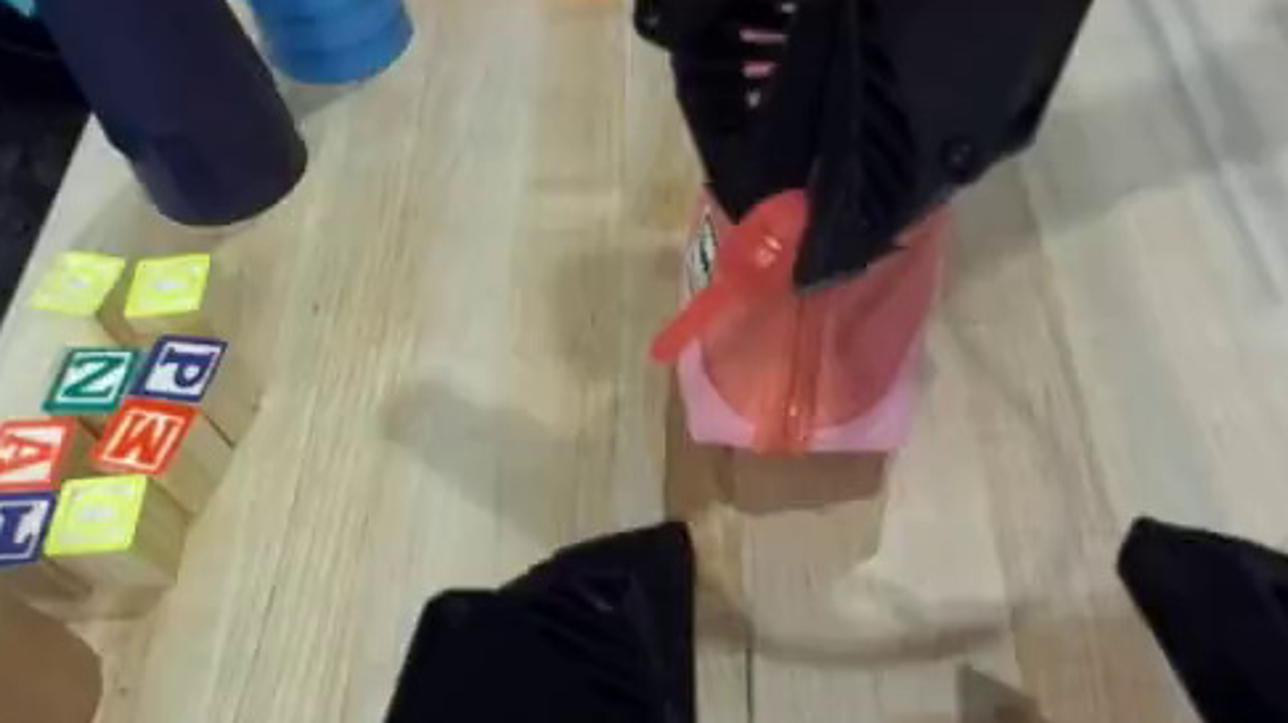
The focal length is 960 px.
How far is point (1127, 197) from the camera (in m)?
0.429
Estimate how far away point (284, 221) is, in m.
0.444
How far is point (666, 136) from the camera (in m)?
0.462
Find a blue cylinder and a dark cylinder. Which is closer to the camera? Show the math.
Blue cylinder: pixel (335, 33), depth: about 47.0 cm
Dark cylinder: pixel (176, 80), depth: about 39.3 cm
Compare the depths: 39.3 < 47.0
Closer to the camera: dark cylinder
